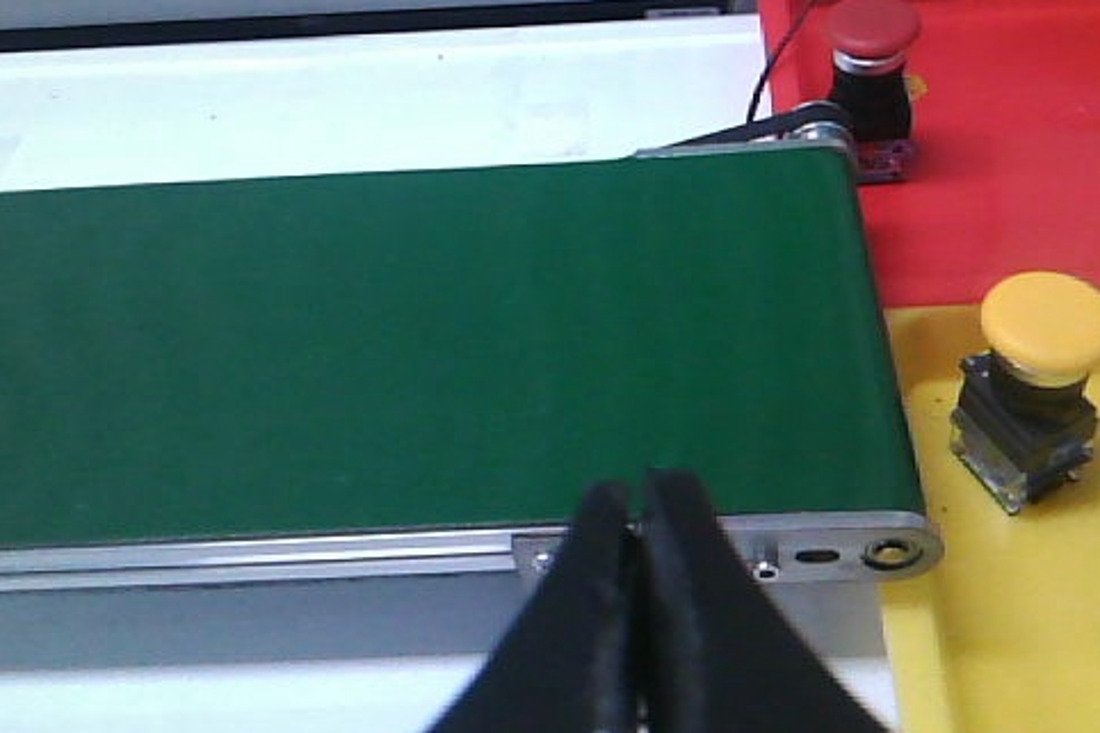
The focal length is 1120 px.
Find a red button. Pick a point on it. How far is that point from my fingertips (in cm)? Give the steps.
Where the fingertips would meet: at (658, 567), depth: about 11.7 cm
Red button: at (872, 23), depth: about 43.9 cm
Forward = object depth - fingertip depth = 43.9 - 11.7 = 32.2 cm
Right of the fingertips: about 9.2 cm
Down from the fingertips: about -12.3 cm
Total distance = sqrt(forward^2 + right^2 + down^2) = sqrt(32.2^2 + 9.2^2 + (-12.3)^2) = 35.7 cm
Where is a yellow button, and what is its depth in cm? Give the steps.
Location: (1044, 318)
Edge pixels: (1006, 279), (1091, 365)
Size in pixels = sqrt((1091 - 1006)^2 + (365 - 279)^2) = 121 px
Physical size: about 3.5 cm
Depth = focal length * physical size / size in pixels = 1120 * 3.5 / 121 = 32.4 cm
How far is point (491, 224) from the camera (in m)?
0.384
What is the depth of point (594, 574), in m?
0.091
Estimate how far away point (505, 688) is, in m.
0.076
